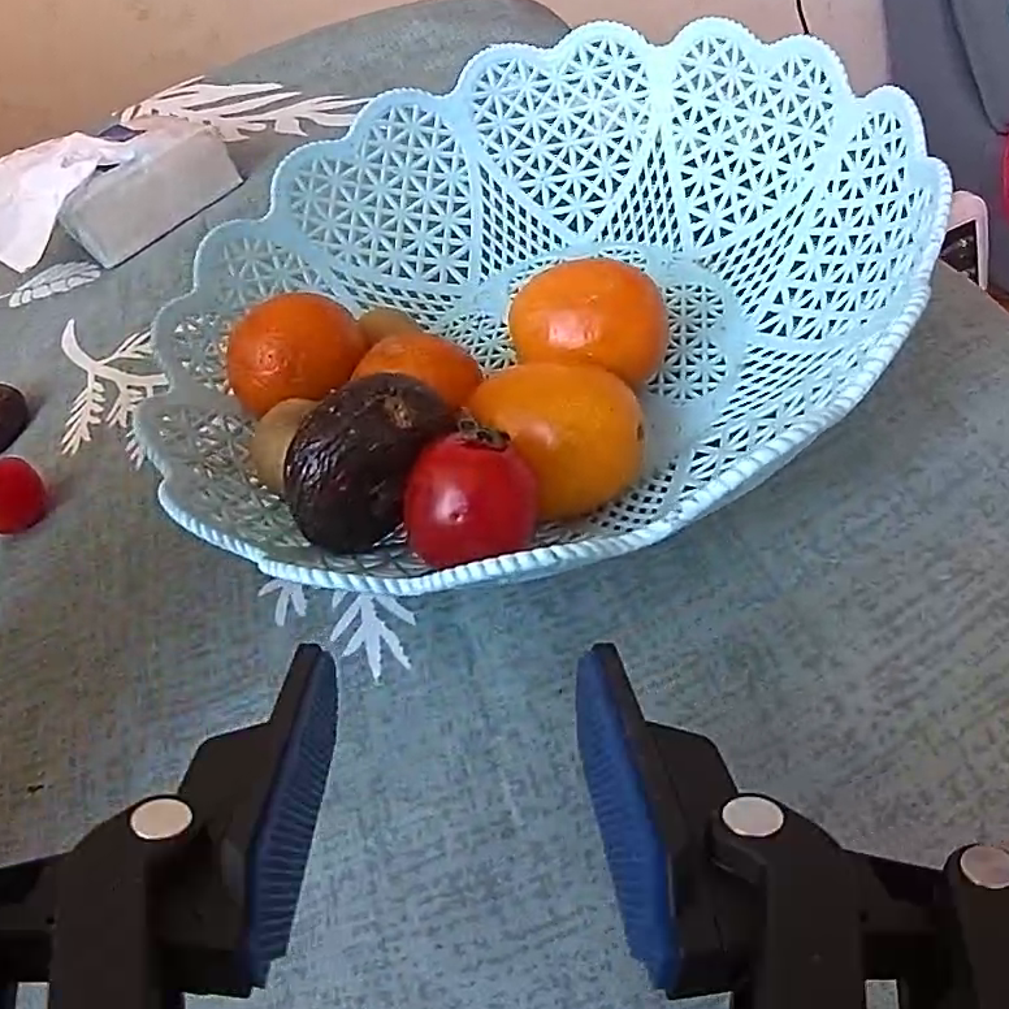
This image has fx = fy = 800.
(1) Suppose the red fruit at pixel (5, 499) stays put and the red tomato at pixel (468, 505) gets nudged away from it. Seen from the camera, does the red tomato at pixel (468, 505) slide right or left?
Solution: right
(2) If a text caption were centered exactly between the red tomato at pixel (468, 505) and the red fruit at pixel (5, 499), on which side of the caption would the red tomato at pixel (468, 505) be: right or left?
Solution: right
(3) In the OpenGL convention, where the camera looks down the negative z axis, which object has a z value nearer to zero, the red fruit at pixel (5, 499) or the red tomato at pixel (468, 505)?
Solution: the red tomato
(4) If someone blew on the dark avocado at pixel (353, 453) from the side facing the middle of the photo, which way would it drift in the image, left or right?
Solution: left
